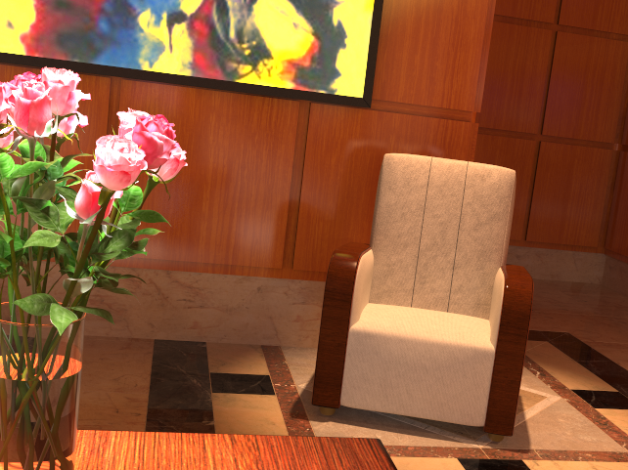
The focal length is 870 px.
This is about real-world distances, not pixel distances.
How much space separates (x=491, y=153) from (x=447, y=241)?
3017 millimetres

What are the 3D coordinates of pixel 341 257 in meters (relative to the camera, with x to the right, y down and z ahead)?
(0.10, 0.08, 3.14)

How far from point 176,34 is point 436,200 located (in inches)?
50.1

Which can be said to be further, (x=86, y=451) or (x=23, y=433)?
(x=86, y=451)

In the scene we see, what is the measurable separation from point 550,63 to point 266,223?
328 centimetres

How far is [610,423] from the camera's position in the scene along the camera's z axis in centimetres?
340

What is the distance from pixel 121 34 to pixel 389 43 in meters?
1.14

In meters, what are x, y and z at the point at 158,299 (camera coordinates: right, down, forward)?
(-0.68, 0.29, 3.91)

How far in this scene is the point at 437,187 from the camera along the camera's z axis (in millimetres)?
3423

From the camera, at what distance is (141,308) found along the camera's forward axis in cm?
390

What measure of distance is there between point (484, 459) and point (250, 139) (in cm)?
171

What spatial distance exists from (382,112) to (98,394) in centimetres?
171

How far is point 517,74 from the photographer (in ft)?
20.3

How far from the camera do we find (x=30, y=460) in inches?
43.5

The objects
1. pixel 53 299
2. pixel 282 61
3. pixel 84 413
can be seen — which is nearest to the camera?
pixel 53 299

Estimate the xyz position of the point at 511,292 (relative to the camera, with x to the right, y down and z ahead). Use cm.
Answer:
(69, 20, 301)

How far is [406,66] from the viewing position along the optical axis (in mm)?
3855

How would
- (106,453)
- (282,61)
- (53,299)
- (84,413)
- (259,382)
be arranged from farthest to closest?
(282,61) > (259,382) > (84,413) > (106,453) > (53,299)

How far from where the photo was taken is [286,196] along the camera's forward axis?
12.7 ft

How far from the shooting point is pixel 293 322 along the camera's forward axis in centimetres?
401

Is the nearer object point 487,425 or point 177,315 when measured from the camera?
point 487,425

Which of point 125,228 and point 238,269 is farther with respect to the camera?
point 238,269

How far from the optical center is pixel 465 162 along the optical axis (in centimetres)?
346
